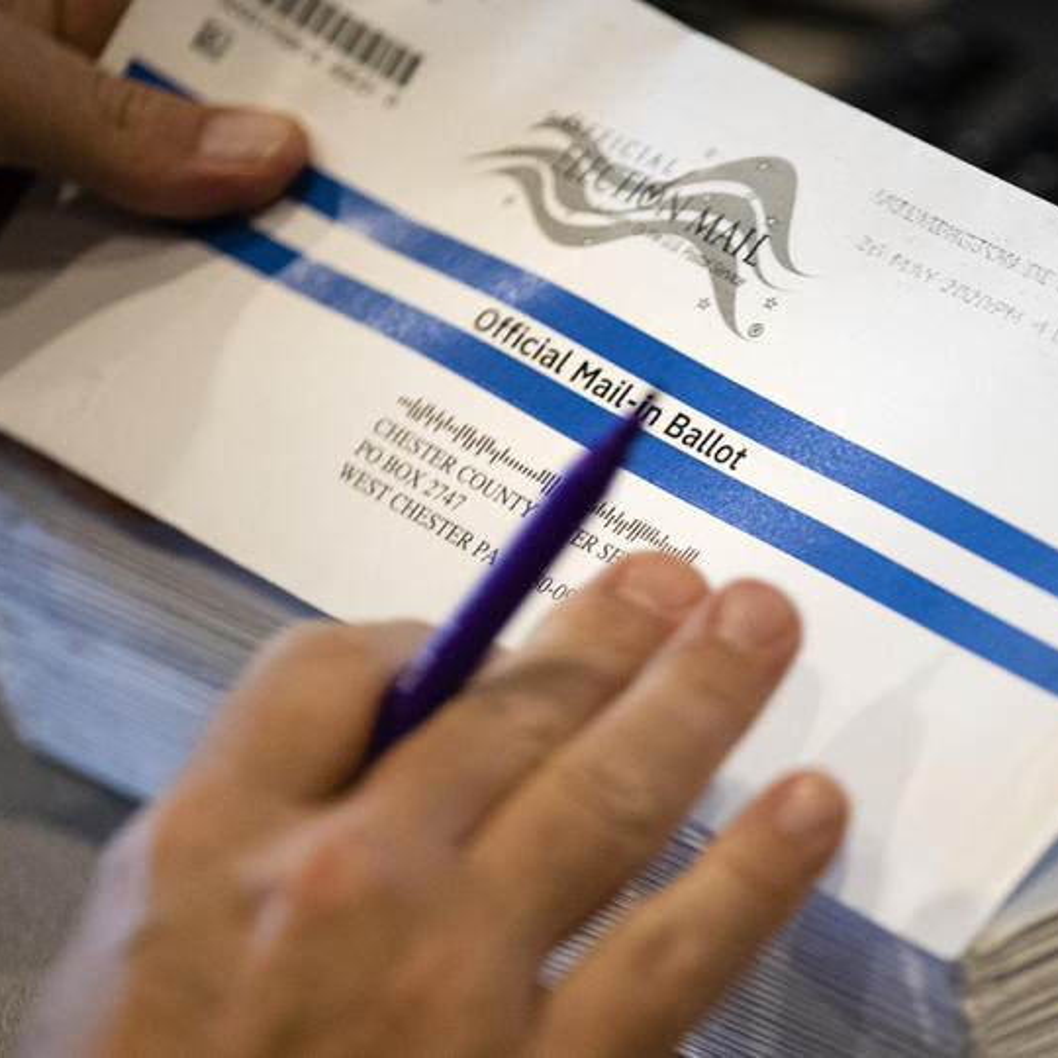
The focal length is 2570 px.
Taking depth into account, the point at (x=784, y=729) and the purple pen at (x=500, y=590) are 6.1 cm apart.
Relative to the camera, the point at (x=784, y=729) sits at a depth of 45.0 cm.
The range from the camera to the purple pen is 42.0 cm.
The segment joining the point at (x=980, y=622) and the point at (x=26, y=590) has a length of 22.4 cm.
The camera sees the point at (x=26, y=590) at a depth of 56.0 cm.
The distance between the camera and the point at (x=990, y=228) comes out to 48.7 cm.
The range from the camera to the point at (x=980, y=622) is 45.1 cm.
